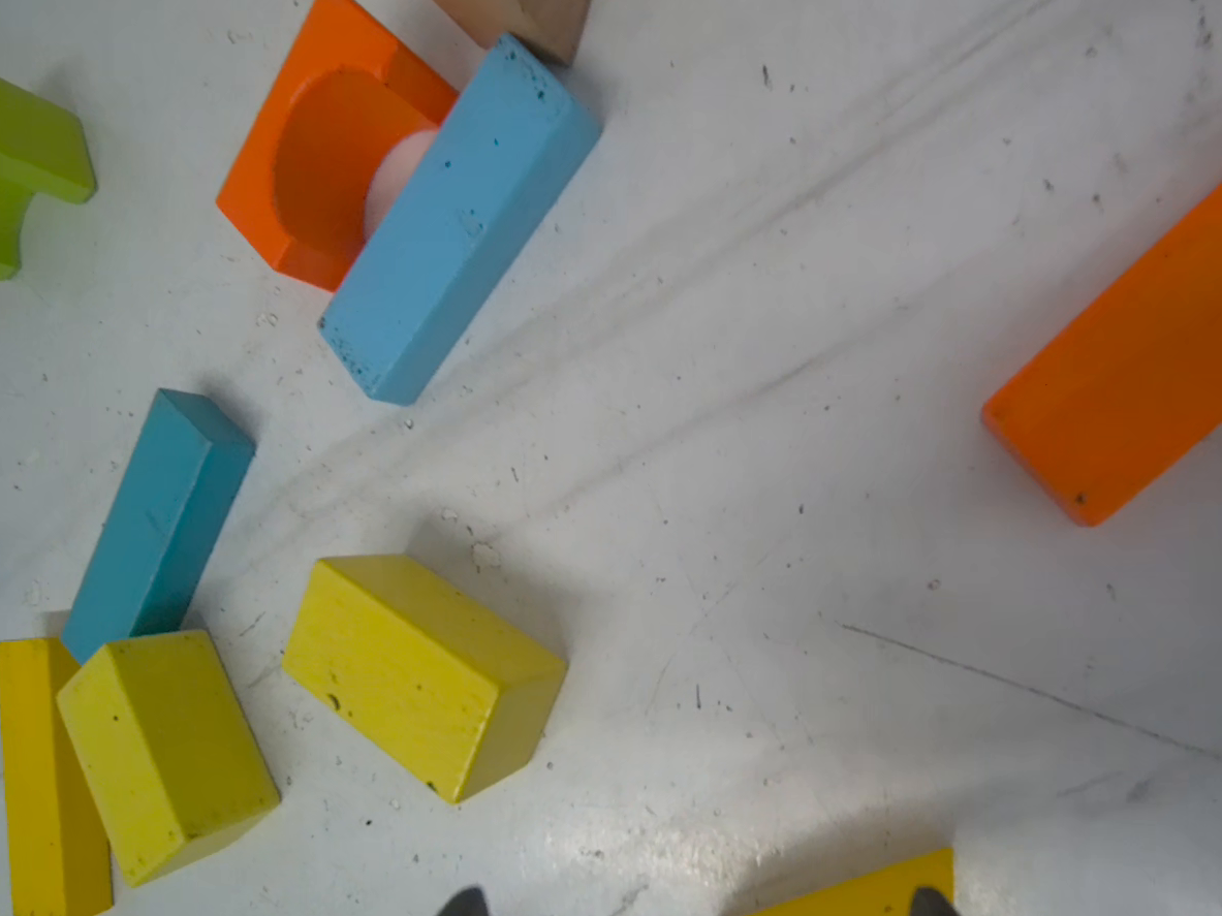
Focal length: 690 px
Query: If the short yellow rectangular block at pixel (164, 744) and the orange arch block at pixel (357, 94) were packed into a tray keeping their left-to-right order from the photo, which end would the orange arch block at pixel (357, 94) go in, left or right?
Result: Right.
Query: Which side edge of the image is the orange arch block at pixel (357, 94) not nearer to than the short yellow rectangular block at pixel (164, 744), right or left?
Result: Left.
